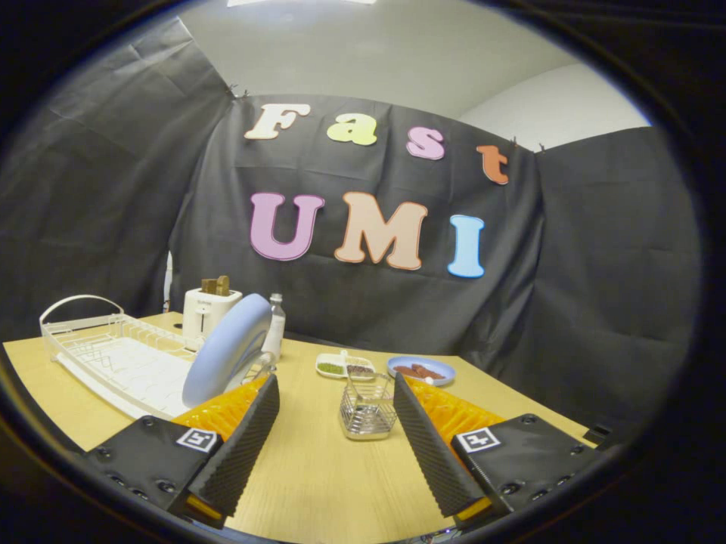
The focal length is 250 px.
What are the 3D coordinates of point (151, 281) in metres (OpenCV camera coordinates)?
(-0.870, 0.033, 0.748)

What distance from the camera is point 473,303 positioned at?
1018 millimetres

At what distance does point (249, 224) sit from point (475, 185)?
3.605 ft

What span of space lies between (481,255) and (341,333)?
2.479 feet

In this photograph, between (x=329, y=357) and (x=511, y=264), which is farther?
(x=511, y=264)

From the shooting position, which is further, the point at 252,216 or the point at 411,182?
the point at 411,182

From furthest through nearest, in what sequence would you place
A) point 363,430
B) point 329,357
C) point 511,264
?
point 511,264 > point 329,357 > point 363,430

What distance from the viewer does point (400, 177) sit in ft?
3.505

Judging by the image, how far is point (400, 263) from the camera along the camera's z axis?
1048 millimetres

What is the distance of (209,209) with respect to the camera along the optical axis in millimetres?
875

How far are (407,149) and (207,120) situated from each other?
1.018 meters

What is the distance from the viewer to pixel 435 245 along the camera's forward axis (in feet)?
3.522

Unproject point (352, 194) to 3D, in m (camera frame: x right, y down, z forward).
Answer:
(-0.040, -0.386, 1.027)

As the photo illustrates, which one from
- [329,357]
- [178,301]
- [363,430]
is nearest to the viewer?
[363,430]

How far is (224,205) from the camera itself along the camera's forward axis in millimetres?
895

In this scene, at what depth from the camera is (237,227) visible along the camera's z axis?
912 millimetres

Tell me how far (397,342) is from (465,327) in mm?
312

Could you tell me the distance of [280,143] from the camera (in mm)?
960

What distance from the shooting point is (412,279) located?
1052 millimetres

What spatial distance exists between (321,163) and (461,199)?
689 millimetres

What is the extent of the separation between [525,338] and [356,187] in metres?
1.115

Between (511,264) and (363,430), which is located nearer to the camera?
(363,430)

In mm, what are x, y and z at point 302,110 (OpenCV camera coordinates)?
(-289, -954, 977)
